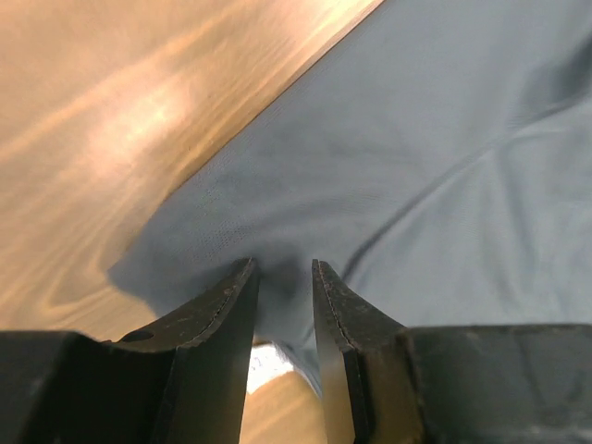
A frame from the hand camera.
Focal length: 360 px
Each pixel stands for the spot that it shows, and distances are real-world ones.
direct distance point [95, 114]–point [30, 143]	1.1 inches
direct distance point [89, 176]–point [373, 67]	4.9 inches
direct distance point [256, 101]–point [120, 149]	2.3 inches
point [95, 114] distance to camera	5.4 inches
